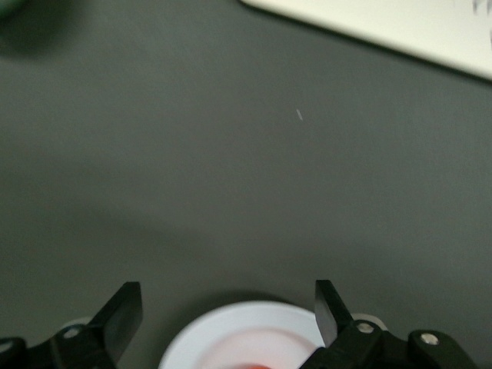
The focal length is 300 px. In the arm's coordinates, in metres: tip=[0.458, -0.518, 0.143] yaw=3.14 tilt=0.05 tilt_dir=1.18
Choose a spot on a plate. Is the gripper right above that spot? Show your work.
Plate: at (248, 334)
Going straight down, the gripper lands at: (241, 227)
Error right in the picture ~ 0.006 m
Error up in the picture ~ -0.117 m
Picture right, in the arm's axes = (cos(yaw), sin(yaw)) = (cos(3.14), sin(3.14)) = (-1.000, 0.002)
Picture up, in the arm's axes = (-sin(yaw), cos(yaw)) = (-0.002, -1.000)
Move = error right * picture right + error up * picture up = 0.006 * (-1.000, 0.002) + (-0.117) * (-0.002, -1.000) = (-0.006, 0.117) m
New position = tip + move = (0.458, -0.518) + (-0.006, 0.117) = (0.452, -0.401) m
Length of the move = sqrt((-0.006)**2 + 0.117**2) = 0.117 m
Lined up (within 0.02 m)? 0.117 >= 0.02, so no
